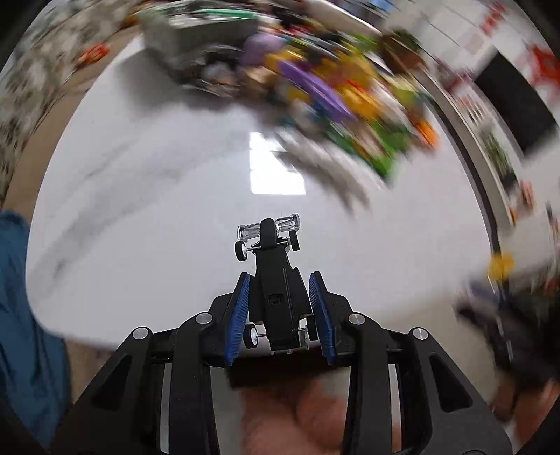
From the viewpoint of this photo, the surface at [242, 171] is 210 millimeters away.
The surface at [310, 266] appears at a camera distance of 192 millimeters.
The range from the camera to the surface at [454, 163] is 353 millimeters.
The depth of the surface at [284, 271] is 111 millimeters.
